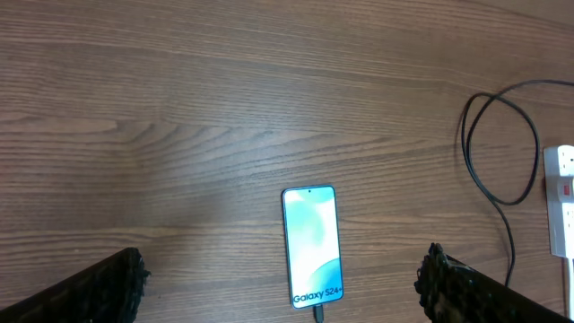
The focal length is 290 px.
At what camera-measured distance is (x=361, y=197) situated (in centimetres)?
43.0

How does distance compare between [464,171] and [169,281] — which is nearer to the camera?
[169,281]

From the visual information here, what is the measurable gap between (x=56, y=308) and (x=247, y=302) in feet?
1.13

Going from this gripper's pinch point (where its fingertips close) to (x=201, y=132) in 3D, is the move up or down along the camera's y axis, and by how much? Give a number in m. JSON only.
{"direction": "up", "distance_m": 0.071}

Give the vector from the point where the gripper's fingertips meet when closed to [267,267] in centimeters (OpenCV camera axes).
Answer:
(-2.5, 10.5, 28.6)

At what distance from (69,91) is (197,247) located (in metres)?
0.23

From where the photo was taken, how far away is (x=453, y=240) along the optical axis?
479mm

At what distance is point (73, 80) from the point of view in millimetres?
325

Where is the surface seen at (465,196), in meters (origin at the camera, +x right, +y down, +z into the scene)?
(0.303, 0.060, 0.493)

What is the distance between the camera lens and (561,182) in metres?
0.53

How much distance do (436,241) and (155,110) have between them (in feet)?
1.50

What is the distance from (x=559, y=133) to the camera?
0.58 metres

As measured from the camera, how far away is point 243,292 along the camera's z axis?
14.56 inches

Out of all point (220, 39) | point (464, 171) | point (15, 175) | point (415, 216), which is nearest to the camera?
point (15, 175)

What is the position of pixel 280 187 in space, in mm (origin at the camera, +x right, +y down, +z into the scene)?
(-10, 35, 393)

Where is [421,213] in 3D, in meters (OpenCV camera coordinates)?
(0.214, 0.081, 0.462)

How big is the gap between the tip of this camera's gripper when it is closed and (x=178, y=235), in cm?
29.2

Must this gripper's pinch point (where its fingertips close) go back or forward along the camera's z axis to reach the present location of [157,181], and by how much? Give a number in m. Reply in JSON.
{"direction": "forward", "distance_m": 0.251}

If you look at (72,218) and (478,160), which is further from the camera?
(478,160)

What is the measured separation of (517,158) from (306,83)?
436 millimetres

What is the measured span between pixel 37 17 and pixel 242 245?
348 millimetres

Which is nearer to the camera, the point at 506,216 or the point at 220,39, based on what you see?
the point at 220,39

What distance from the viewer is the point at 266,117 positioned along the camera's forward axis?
1.289ft

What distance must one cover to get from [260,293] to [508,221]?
1.526ft

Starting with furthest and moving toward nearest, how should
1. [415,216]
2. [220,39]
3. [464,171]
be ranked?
1. [464,171]
2. [415,216]
3. [220,39]

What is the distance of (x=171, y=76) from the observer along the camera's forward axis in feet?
1.18

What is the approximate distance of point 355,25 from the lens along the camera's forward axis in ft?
1.46
